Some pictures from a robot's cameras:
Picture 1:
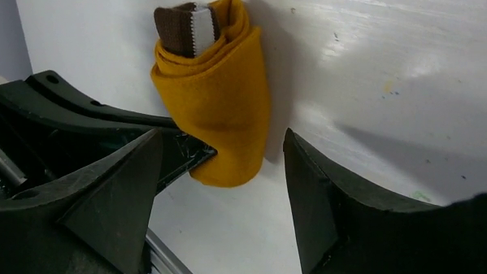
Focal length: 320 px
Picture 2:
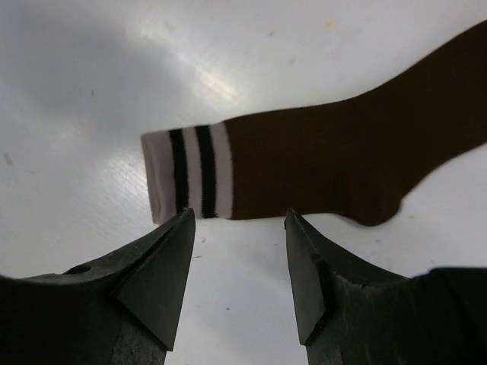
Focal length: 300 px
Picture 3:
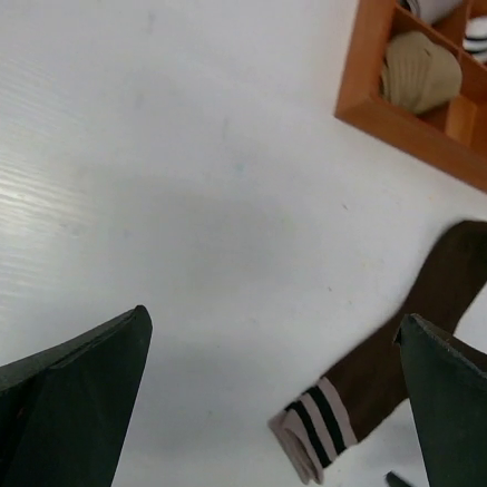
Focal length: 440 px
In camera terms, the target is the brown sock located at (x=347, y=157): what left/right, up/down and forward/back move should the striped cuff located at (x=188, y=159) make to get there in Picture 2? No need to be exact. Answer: Right: 12 centimetres, up: 0 centimetres, back: 1 centimetre.
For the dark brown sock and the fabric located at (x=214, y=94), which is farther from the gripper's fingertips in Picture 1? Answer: The dark brown sock.
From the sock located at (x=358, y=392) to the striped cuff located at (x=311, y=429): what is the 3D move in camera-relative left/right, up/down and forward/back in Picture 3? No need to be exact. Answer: Left: 4 centimetres, down: 3 centimetres, back: 2 centimetres.
